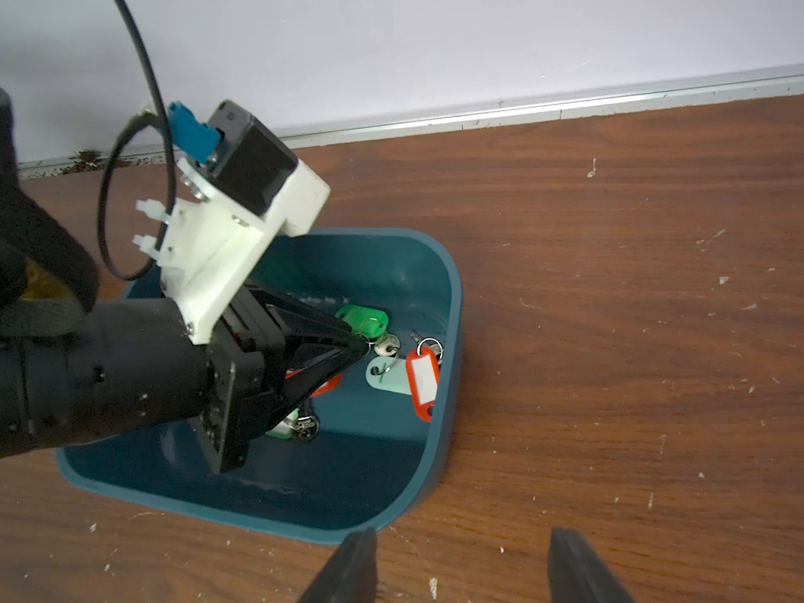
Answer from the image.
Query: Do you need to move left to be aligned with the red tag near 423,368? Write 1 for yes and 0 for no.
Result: 1
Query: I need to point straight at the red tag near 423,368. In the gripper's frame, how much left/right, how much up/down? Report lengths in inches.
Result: To line the gripper up with the red tag near 423,368 in its own frame, it should move 0.6 inches left and 1.8 inches down.
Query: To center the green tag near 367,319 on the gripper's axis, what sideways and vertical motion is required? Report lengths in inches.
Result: The sideways and vertical offset from the gripper's axis to the green tag near 367,319 is 2.3 inches left and 1.1 inches down.
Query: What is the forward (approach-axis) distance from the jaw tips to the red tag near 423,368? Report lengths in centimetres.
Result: 15.9 centimetres or so.
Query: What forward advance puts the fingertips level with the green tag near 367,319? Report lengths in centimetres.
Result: 19.6 centimetres forward.
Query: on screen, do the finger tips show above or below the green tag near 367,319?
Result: In the camera image, the finger tips are below the green tag near 367,319.
